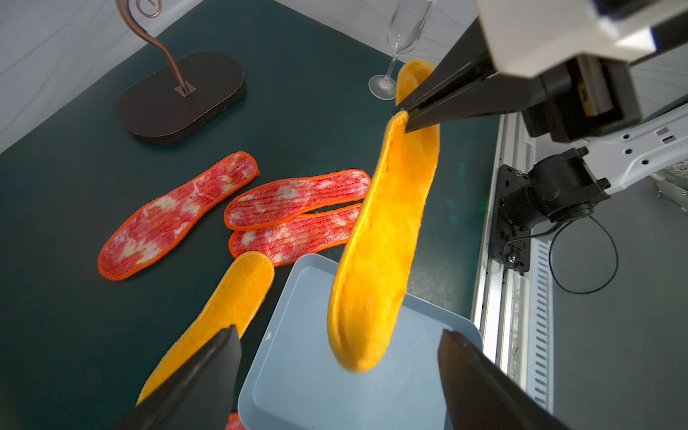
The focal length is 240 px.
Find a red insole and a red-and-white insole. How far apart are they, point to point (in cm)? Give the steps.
Red insole: at (268, 205), depth ~ 37.1 cm
Red-and-white insole: at (161, 223), depth ~ 33.8 cm
Offset in the image plane ~ 14.3 cm
Depth offset = 37.1 - 33.8 = 3.3 cm
Distance = sqrt(offset in the image plane**2 + depth offset**2) = sqrt(14.3**2 + 3.3**2) = 14.7 cm
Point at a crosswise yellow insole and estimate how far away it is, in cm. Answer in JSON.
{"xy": [369, 287], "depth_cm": 13.9}
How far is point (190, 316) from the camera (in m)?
0.31
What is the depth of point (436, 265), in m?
0.39
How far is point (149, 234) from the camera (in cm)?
32.9
